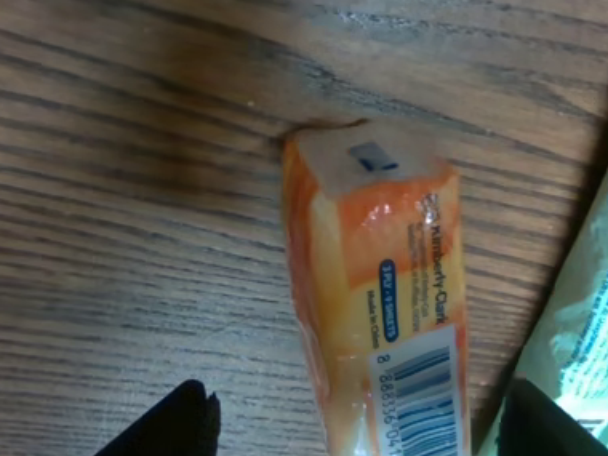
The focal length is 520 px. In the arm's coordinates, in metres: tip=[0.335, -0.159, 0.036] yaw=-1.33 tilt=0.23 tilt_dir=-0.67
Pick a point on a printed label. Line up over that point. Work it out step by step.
Printed label: at (413, 370)
Going straight down, the gripper lands at: (344, 410)
Offset right in the image ~ 0.009 m
Offset up in the image ~ 0.013 m
Image right, in the arm's axes = (cos(yaw), sin(yaw)) = (cos(-1.33), sin(-1.33)) = (0.238, -0.971)
Image up, in the arm's axes = (-sin(yaw), cos(yaw)) = (0.971, 0.238)
Move = offset right * image right + offset up * image up = 0.009 * (0.238, -0.971) + 0.013 * (0.971, 0.238) = (0.015, -0.006) m
Goal = tip + move = (0.335, -0.159) + (0.015, -0.006) = (0.350, -0.165) m
Distance to move = sqrt(0.015**2 + (-0.006)**2) = 0.016 m
Lined up to begin with (within 0.02 m)? 0.016 < 0.02, so yes
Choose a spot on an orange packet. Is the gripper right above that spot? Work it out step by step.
Orange packet: at (370, 186)
Going straight down, the gripper lands at: (344, 410)
Offset right in the image ~ 0.002 m
Offset up in the image ~ 0.044 m
Image right, in the arm's axes = (cos(yaw), sin(yaw)) = (cos(-1.33), sin(-1.33)) = (0.238, -0.971)
Image up, in the arm's axes = (-sin(yaw), cos(yaw)) = (0.971, 0.238)
Move = offset right * image right + offset up * image up = 0.002 * (0.238, -0.971) + 0.044 * (0.971, 0.238) = (0.043, 0.009) m
Goal = tip + move = (0.335, -0.159) + (0.043, 0.009) = (0.378, -0.150) m
Distance to move = sqrt(0.043**2 + 0.009**2) = 0.044 m
Lined up (within 0.02 m)? 0.044 >= 0.02, so no
